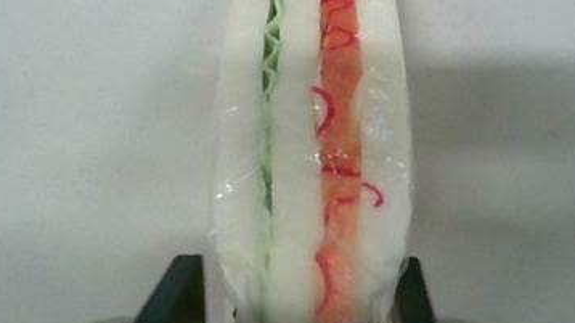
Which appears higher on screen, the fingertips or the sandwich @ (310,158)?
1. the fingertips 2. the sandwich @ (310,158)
2
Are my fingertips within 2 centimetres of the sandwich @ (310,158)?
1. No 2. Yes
1
